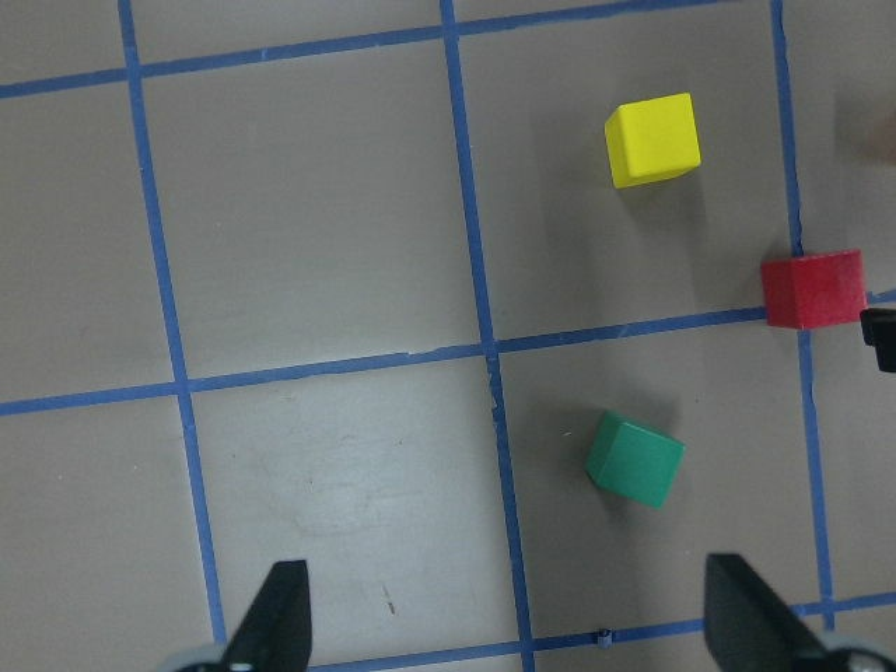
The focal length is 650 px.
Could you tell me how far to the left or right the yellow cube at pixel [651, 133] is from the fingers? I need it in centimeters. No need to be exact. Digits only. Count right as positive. 12
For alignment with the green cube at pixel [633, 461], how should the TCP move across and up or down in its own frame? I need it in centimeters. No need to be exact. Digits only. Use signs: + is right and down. [11, 6]
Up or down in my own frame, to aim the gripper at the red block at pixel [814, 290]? up
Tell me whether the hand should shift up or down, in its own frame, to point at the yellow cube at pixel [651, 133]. up
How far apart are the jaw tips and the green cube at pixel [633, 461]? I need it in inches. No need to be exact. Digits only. 13
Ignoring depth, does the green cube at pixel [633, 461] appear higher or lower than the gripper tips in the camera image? higher
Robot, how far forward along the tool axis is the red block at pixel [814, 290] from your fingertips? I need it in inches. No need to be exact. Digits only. 12
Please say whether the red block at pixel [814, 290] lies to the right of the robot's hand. yep
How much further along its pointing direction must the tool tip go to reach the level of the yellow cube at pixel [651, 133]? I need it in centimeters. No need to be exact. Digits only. 30
